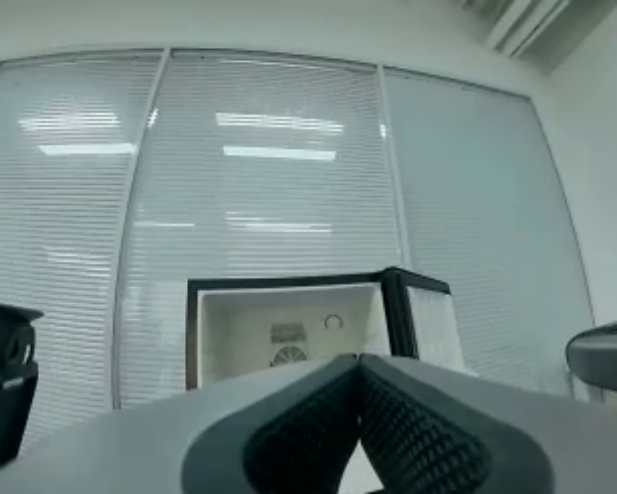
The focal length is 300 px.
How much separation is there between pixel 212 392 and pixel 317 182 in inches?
47.20

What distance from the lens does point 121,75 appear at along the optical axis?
4.165 ft

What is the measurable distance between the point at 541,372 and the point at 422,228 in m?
0.907

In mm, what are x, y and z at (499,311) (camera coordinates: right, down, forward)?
(835, 312, 1201)

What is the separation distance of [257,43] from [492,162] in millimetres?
1406

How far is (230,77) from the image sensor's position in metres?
1.331

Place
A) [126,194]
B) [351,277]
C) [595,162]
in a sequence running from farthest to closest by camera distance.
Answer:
[595,162] > [126,194] > [351,277]

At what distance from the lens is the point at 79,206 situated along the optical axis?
3.643ft

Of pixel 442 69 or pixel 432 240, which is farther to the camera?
pixel 442 69

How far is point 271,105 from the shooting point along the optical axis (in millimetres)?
1314

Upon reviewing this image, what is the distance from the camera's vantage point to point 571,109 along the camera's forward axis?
1.411 meters

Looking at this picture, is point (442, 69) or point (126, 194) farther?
point (442, 69)

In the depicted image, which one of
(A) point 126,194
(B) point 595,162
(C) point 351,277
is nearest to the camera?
(C) point 351,277

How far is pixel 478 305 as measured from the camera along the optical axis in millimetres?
1196

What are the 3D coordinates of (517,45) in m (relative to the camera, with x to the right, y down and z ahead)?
(1.380, -1.337, 1.470)

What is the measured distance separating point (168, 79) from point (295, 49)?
653 mm

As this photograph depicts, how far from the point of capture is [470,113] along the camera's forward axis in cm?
143.7

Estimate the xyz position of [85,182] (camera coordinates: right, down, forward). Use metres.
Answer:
(-0.935, -0.239, 1.134)

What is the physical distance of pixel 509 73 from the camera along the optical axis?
1.555 m

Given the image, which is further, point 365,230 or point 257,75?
point 257,75

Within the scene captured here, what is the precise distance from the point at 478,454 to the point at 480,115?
72.58 inches

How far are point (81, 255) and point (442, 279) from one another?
4.725 feet

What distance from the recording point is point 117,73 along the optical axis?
1.269 meters
